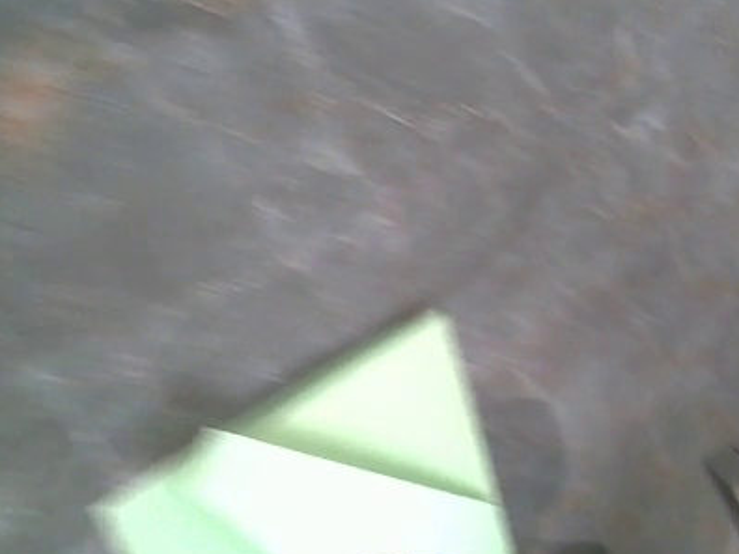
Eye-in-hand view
depth of point (657, 228)
In centimeters, please. Answer in JSON.
=> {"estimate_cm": 26.5}
Could you work out the distance between point (637, 239) and point (571, 12) (centimeters)? Answer in JSON.
=> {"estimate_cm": 8.0}
How much greater is the camera distance to point (527, 107) than to point (118, 135) (centimeters)? Answer in JSON.
=> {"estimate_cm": 7.6}
How much larger is the depth of point (571, 12) than that of point (426, 125) (centimeters)? Answer in JSON.
=> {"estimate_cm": 4.1}
Please verify whether the lens is less than 18 cm from point (25, 207). Answer in JSON.
=> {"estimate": true}
Find the real distance, not the image one, between point (657, 228) and point (118, 135). In centimeters, please. Answer in JSON.
=> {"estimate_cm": 19.5}
What's the spatial distance between point (25, 207) and point (426, 125) (centimeters)? Answer in JSON.
=> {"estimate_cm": 10.1}
